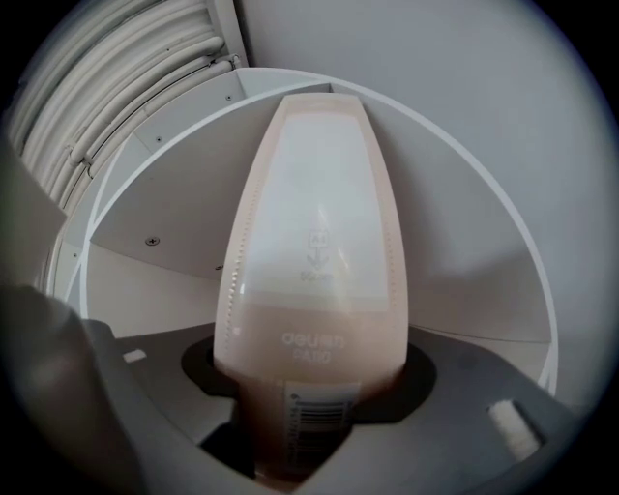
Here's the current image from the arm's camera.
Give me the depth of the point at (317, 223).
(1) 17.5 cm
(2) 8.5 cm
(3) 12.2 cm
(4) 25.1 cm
2

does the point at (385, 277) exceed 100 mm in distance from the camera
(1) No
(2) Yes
1

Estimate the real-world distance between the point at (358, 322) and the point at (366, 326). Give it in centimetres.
0.5 cm

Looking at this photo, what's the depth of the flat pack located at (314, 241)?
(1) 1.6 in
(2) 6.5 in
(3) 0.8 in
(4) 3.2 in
4

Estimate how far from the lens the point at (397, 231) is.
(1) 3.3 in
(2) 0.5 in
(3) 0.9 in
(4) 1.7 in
1

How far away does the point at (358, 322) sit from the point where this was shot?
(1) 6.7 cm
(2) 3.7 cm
1

